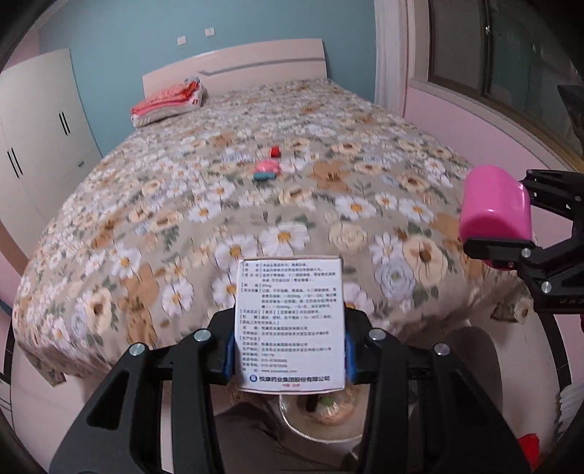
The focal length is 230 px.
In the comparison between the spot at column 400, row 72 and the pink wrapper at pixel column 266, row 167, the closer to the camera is the pink wrapper at pixel column 266, row 167.
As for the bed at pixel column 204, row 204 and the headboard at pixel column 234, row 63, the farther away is the headboard.
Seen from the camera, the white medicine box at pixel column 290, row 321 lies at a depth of 7.4 cm.
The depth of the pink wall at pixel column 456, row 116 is 105.8 cm.
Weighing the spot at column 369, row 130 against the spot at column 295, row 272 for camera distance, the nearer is the spot at column 295, row 272.
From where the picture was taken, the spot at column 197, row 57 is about 143.0 cm away.
